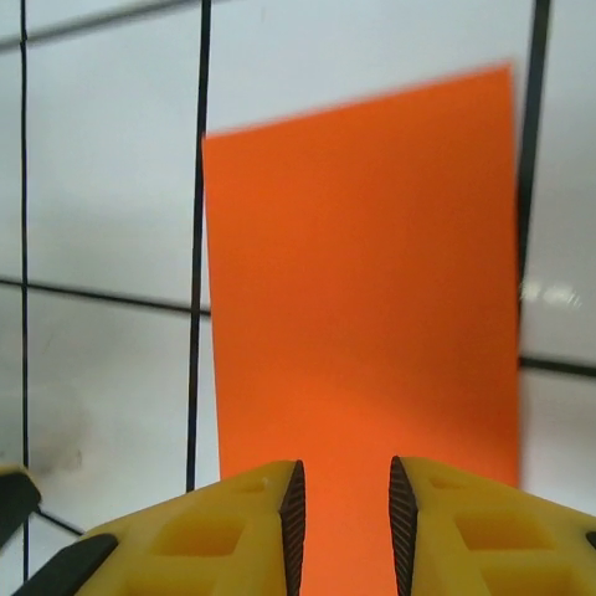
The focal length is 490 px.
I need the approach-axis distance from the fingertips to the orange paper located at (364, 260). I need it in cm. Return JSON. Answer: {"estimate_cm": 5.5}
left/right + up/down from the gripper's centerline to the orange paper
I need it in cm. Return JSON. Use signs: + is left and up. Answer: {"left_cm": -0.5, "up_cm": 2.4}
